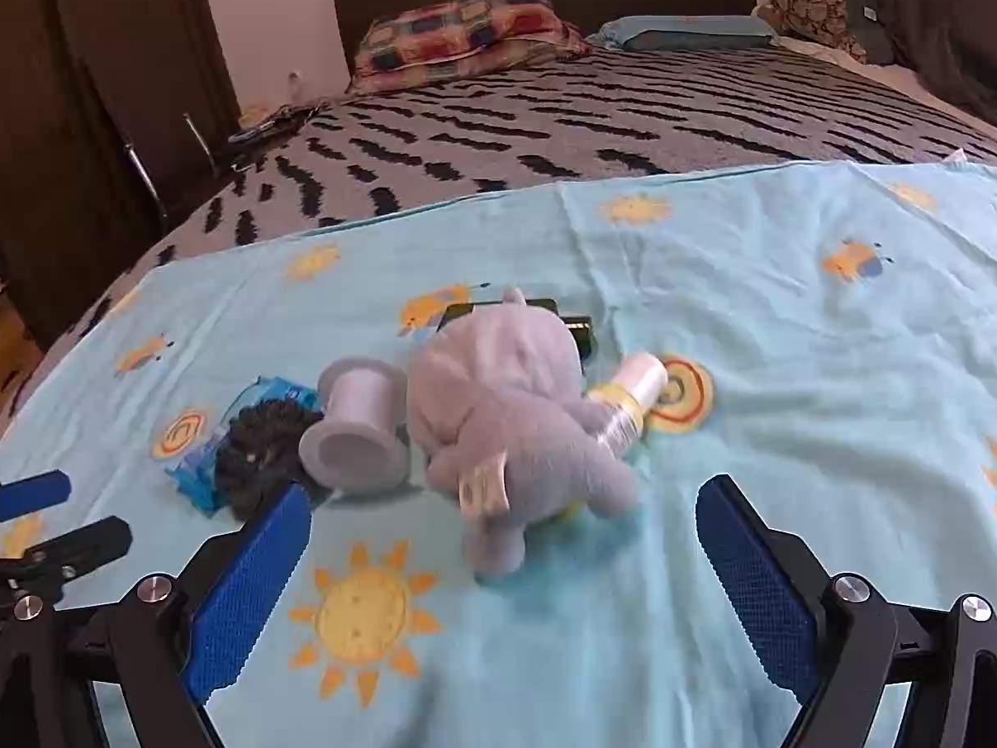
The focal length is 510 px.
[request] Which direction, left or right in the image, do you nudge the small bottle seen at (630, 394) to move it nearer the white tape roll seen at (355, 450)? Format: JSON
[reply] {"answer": "left"}
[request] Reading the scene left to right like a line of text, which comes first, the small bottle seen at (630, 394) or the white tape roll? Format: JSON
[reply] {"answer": "the white tape roll"}
